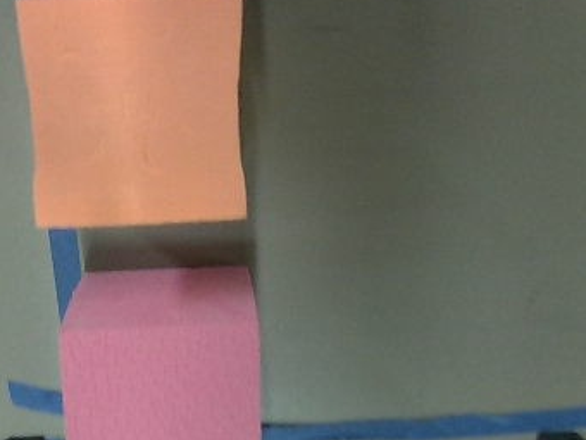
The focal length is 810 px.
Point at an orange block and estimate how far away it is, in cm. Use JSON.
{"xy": [133, 69], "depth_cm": 21.0}
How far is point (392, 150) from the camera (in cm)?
28.0
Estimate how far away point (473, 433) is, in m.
0.316
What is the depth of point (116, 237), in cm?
28.7
